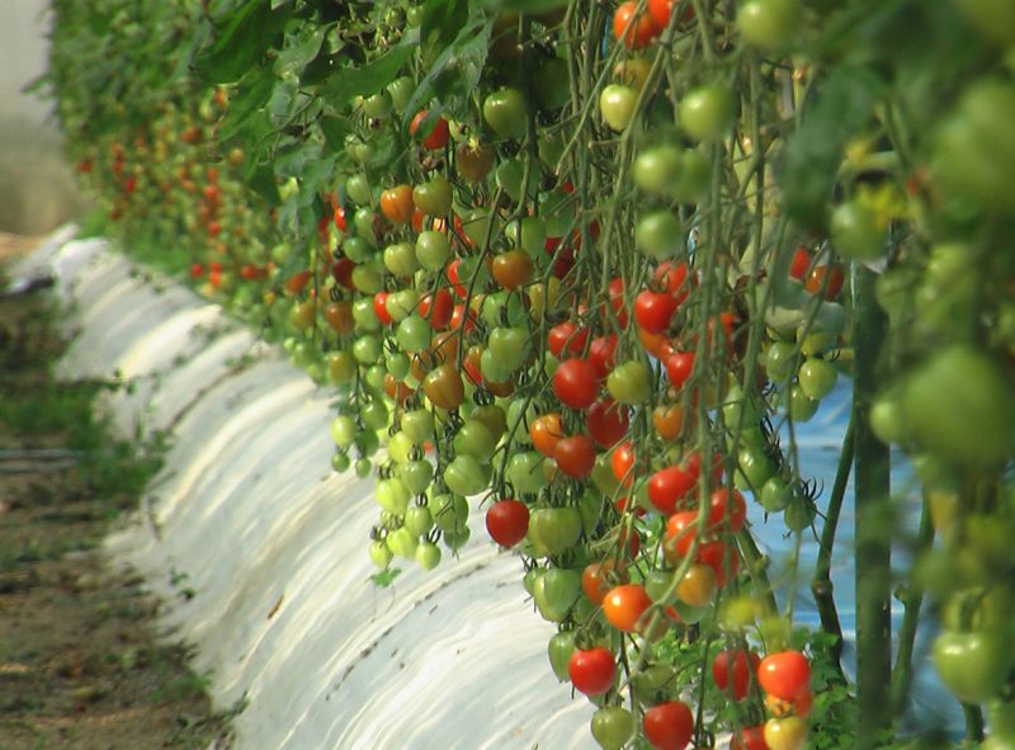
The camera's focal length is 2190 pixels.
camera depth of the green cherry tomato near (858, 231): 36.7 inches
breadth of the green cherry tomato near (858, 231): 0.9 inches
the green leaf near (825, 142) depth (from camera): 34.1 inches
